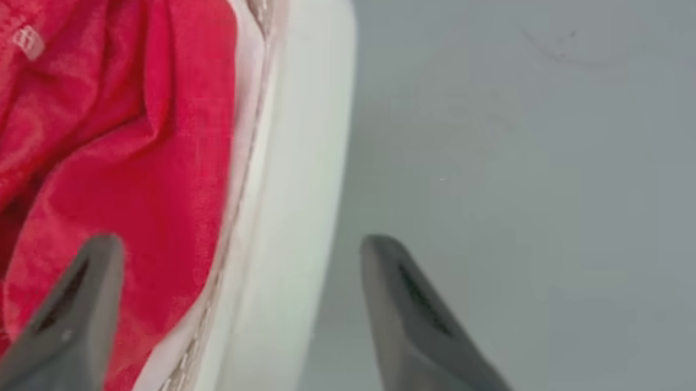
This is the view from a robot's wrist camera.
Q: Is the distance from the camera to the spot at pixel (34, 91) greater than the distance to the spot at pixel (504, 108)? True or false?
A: False
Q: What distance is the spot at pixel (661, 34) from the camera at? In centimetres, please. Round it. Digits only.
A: 26
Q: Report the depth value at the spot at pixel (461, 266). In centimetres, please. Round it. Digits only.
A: 27
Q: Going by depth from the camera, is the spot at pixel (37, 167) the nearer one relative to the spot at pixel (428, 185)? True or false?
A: True
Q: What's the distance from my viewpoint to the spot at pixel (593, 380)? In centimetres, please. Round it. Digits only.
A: 27
